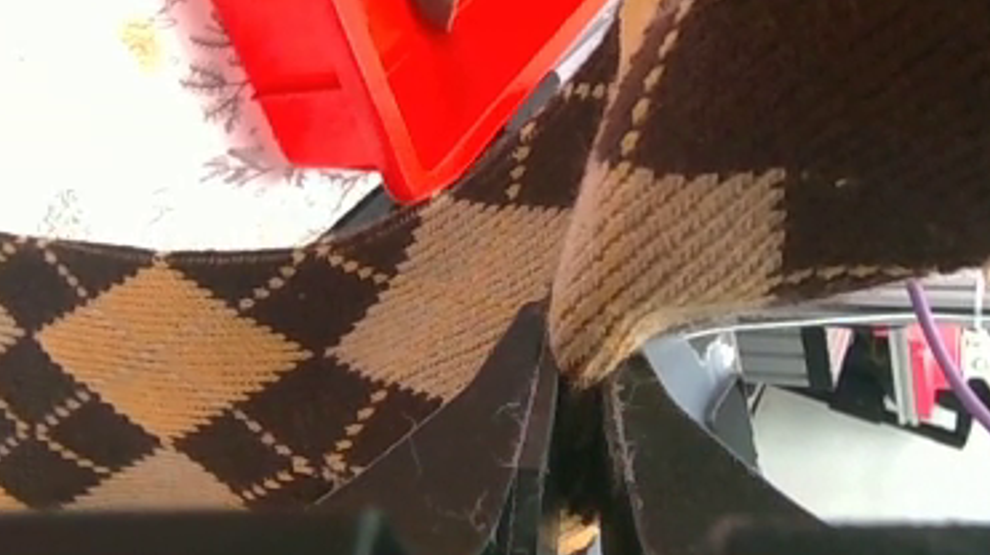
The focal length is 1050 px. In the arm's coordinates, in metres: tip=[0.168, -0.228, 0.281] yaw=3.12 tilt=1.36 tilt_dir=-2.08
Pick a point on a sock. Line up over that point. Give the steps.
Sock: pixel (233, 324)
Where the gripper would land: (284, 329)
Gap right in the image ≈ 0.002 m
Gap up in the image ≈ 0.001 m
Image right, in the arm's axes = (cos(yaw), sin(yaw)) = (cos(3.12), sin(3.12)) = (-1.000, 0.022)
Image up, in the arm's axes = (-sin(yaw), cos(yaw)) = (-0.022, -1.000)
Move = gap right · image right + gap up · image up = 0.002 · (-1.000, 0.022) + 0.001 · (-0.022, -1.000) = (-0.002, -0.001) m
Target = tip + move = (0.168, -0.228) + (-0.002, -0.001) = (0.166, -0.229) m
Distance to move = √((-0.002)² + (-0.001)²) = 0.002 m
Lined up before moving (within 0.02 m)? 0.002 < 0.02, so yes
